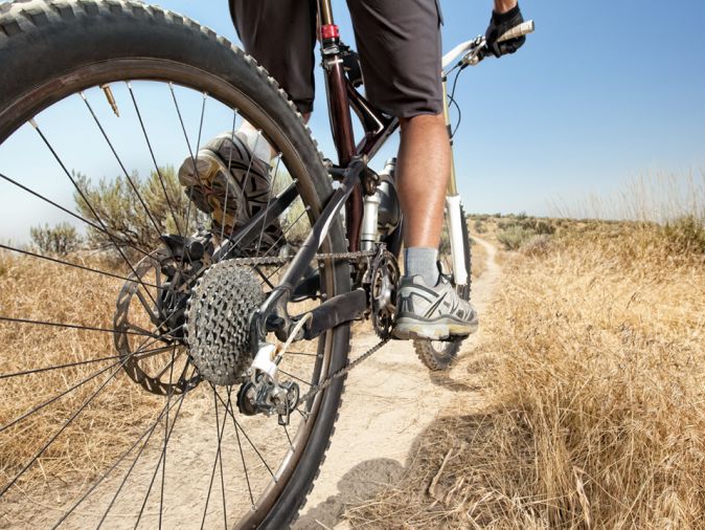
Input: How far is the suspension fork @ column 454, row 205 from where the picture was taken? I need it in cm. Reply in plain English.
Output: About 151.1 cm from the camera.
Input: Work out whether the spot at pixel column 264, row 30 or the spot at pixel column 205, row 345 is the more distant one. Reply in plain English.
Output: the spot at pixel column 264, row 30
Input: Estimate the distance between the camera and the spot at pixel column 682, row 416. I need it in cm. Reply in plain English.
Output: Somewhere near 96.3 cm.
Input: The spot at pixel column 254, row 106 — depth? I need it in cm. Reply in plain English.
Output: Somewhere near 84.3 cm.
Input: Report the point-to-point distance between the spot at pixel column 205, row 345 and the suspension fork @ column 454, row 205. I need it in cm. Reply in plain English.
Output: I'd say 92.3 cm.
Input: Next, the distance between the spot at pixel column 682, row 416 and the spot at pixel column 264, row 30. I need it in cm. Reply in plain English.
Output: Approximately 94.5 cm.
